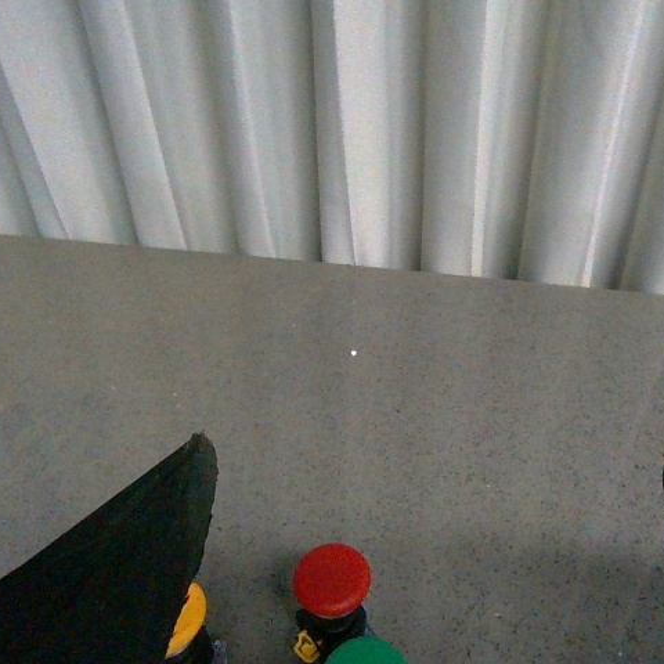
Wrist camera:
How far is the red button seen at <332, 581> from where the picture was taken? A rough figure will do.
10 inches.
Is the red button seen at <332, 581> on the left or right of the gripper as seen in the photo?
Left.
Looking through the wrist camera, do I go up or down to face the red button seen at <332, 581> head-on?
Down.
